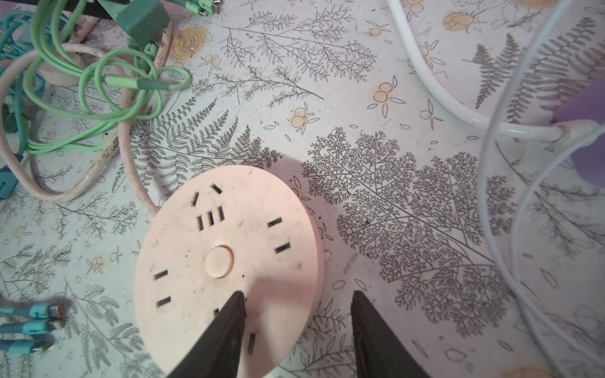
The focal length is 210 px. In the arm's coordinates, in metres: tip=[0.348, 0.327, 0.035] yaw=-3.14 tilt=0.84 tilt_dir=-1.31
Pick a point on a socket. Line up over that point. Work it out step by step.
Socket: pixel (232, 237)
Going straight down, the gripper lands at: (296, 304)
Offset right in the image ≈ -0.031 m
Offset up in the image ≈ 0.028 m
Image right, in the arm's axes = (cos(yaw), sin(yaw)) = (cos(-3.14), sin(-3.14)) = (-1.000, -0.002)
Image up, in the arm's axes = (-sin(yaw), cos(yaw)) = (0.002, -1.000)
Move = offset right · image right + offset up · image up = -0.031 · (-1.000, -0.002) + 0.028 · (0.002, -1.000) = (0.031, -0.028) m
Goal = tip + move = (0.348, 0.327) + (0.031, -0.028) = (0.379, 0.299) m
Length of the move = √(0.031² + (-0.028)²) = 0.042 m
Lined up before the move (within 0.02 m)? 0.042 ≥ 0.02, so no
